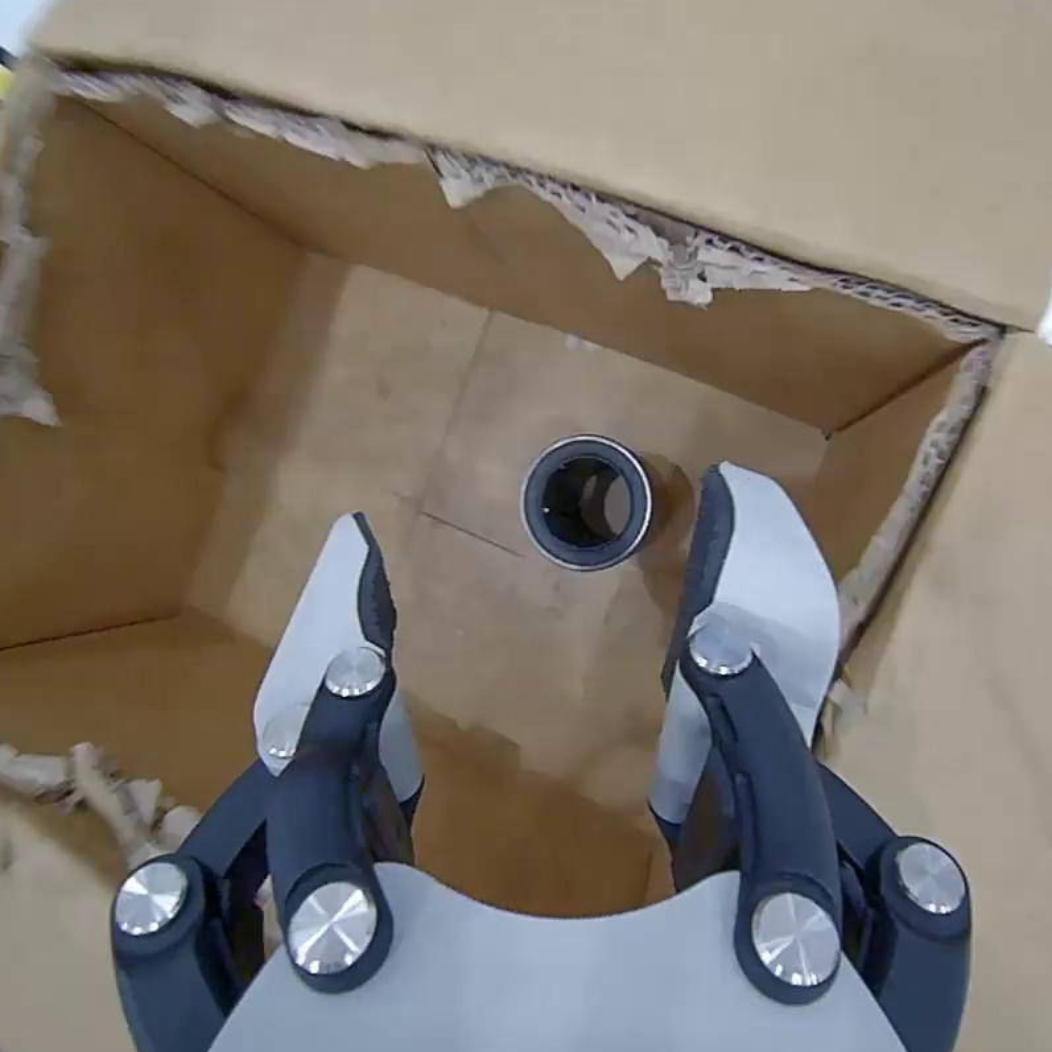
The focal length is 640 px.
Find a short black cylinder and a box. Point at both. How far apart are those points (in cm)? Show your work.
Short black cylinder: pixel (561, 483), depth ≈ 26.4 cm
Box: pixel (420, 155), depth ≈ 16.6 cm
Gap in the image plane ≈ 9.1 cm
Depth gap = 26.4 − 16.6 = 9.8 cm
Distance = √(gap in the image plane² + depth gap²) = √(9.1² + 9.8²) = 13.4 cm
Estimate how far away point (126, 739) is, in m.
0.23
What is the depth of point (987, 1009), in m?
0.14
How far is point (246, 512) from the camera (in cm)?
34.0
